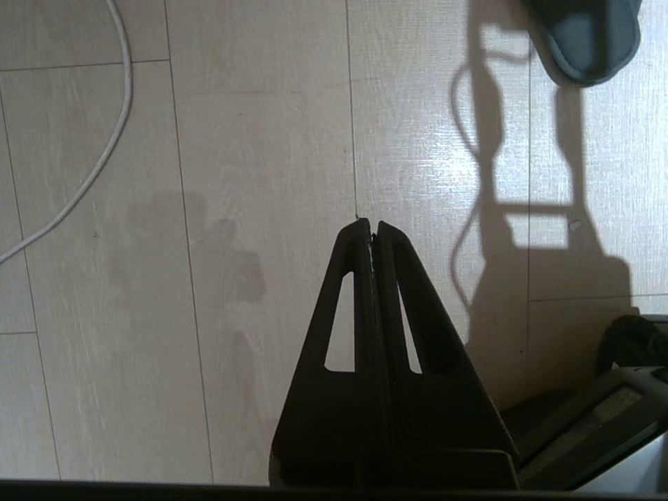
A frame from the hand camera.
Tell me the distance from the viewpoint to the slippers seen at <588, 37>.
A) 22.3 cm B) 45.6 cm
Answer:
B
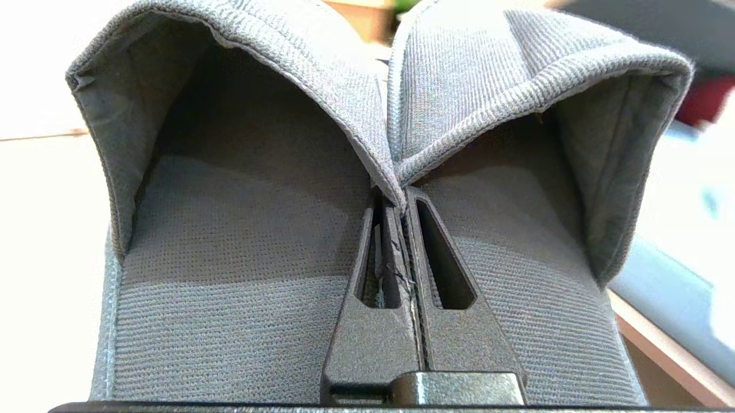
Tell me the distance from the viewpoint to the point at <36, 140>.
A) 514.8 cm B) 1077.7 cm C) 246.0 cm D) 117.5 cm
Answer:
D
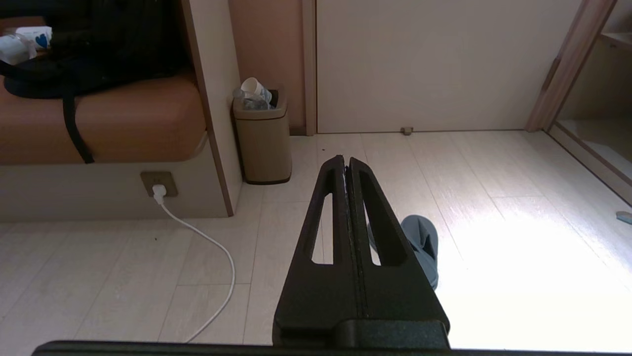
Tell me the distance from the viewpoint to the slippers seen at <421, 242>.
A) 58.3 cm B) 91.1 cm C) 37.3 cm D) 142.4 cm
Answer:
B
